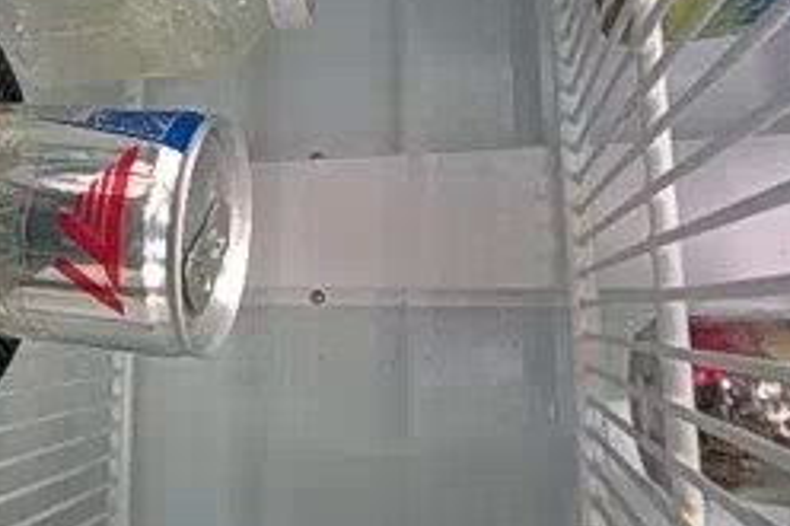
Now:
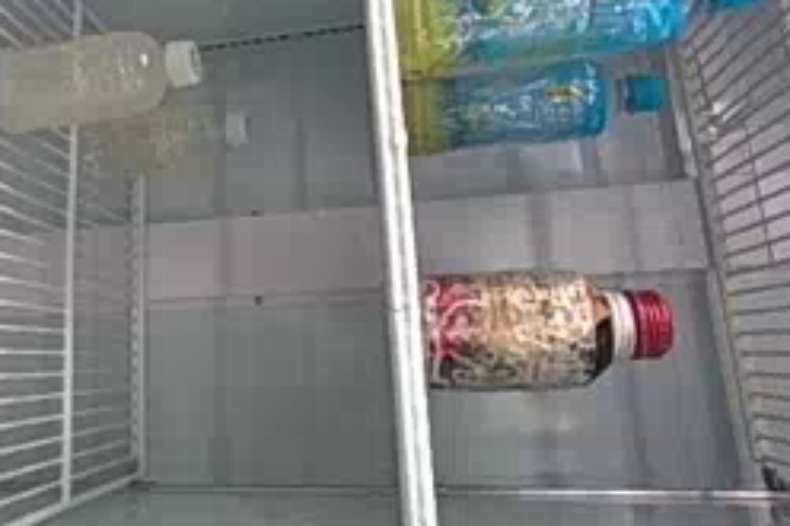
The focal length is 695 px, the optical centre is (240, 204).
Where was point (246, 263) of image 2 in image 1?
[300, 238]
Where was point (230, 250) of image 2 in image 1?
[275, 216]
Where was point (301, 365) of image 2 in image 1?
[384, 409]
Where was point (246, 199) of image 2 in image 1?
[303, 134]
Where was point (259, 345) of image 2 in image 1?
[316, 372]
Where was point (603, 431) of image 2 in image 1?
out of view
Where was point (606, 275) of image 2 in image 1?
out of view
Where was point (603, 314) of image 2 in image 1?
out of view
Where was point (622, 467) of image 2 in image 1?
out of view
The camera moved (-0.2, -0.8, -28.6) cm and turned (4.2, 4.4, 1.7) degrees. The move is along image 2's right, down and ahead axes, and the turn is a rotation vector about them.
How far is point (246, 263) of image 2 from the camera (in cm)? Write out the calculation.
Same point in image 1: (300, 238)
Lens distortion: small
With the camera's turn undone = (300, 238) rotated by (-4.2, -4.4, -1.7) degrees = (248, 288)
Shift in y = 288 - 263 = 25 px
Pixels from centre = 288 - 204 = 84 px
Depth = (focal length × move down - pixels from centre × move ahead) / shift = (695 × (-0.8) - 84 × (-28.6)) / 25 = (-556 - (-2402.4)) / 25 = 1846.4 / 25 = 73.9 cm
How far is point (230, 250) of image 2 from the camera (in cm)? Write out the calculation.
Same point in image 1: (275, 216)
Lens distortion: small
With the camera's turn undone = (275, 216) rotated by (-4.2, -4.4, -1.7) degrees = (223, 267)
Shift in y = 267 - 250 = 17 px
Pixels from centre = 267 - 204 = 63 px
Depth = (focal length × move down - pixels from centre × move ahead) / shift = (695 × (-0.8) - 63 × (-28.6)) / 17 = (-556 - (-1801.8)) / 17 = 1245.8 / 17 = 73.3 cm
